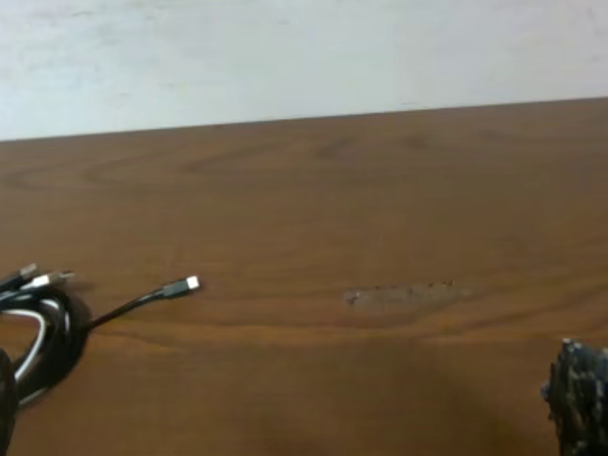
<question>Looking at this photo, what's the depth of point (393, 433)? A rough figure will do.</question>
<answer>0.27 metres</answer>
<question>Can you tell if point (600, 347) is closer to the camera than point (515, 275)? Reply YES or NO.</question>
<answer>YES</answer>
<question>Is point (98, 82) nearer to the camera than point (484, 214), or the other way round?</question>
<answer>point (484, 214)</answer>
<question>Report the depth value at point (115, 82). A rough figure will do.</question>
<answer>0.59 metres</answer>
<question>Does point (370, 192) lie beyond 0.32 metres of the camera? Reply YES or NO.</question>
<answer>YES</answer>
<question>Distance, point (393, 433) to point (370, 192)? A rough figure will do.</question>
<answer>0.24 metres</answer>
